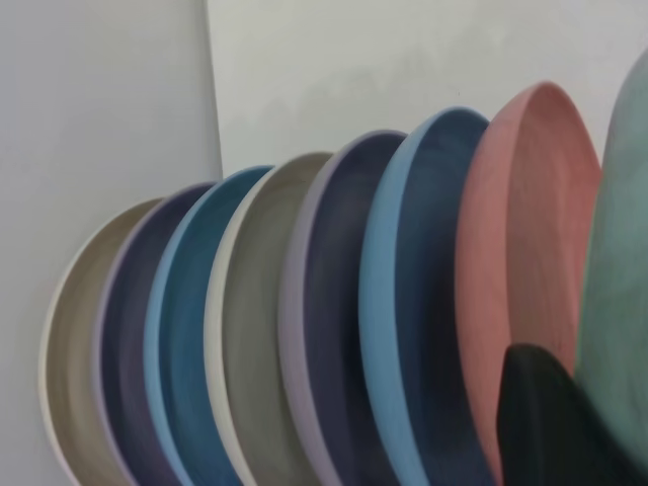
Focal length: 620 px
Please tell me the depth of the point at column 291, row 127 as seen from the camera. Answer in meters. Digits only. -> 0.471
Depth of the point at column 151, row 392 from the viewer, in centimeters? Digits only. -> 26.1
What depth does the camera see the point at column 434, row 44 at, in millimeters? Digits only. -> 418
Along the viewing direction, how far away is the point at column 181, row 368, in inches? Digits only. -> 10.4
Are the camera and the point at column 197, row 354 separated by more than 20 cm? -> yes
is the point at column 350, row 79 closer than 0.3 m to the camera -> no
